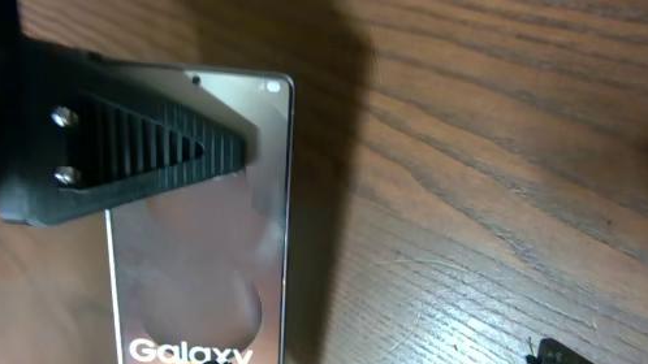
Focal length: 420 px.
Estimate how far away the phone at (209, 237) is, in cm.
18.4
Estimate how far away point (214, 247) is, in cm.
18.1
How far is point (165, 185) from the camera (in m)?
0.158
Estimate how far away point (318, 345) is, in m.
0.221
